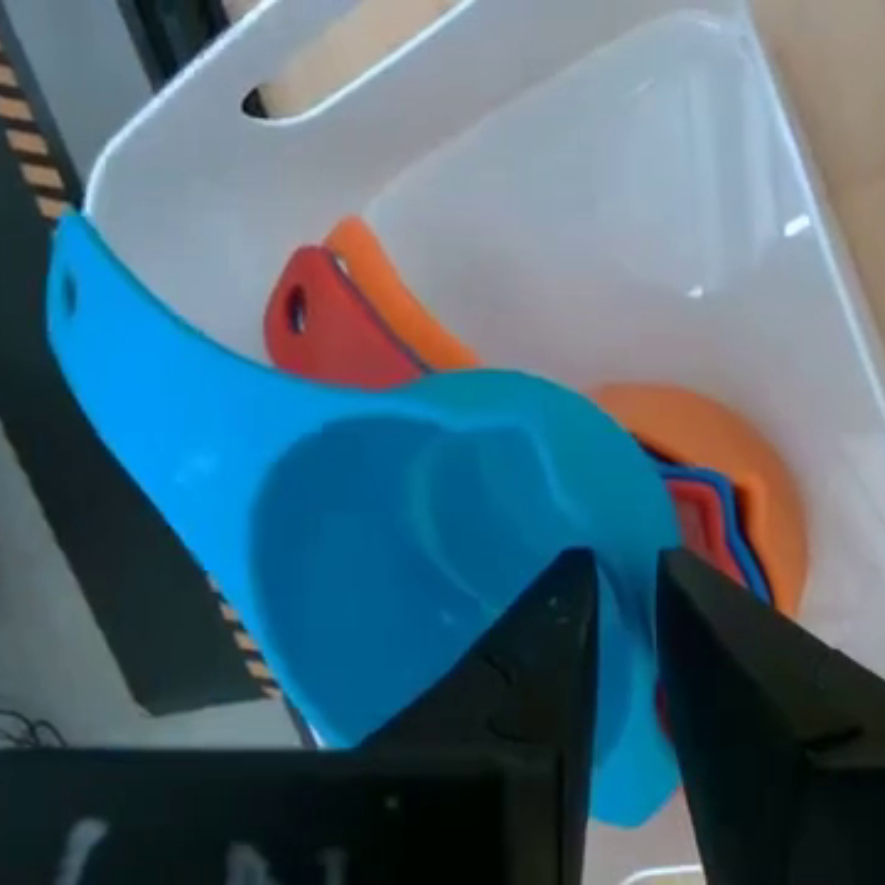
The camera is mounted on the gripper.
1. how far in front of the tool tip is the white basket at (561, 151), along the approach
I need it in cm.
11
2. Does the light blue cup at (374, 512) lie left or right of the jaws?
left
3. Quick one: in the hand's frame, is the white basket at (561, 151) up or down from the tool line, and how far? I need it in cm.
6 up
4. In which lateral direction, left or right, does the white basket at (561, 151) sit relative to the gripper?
left
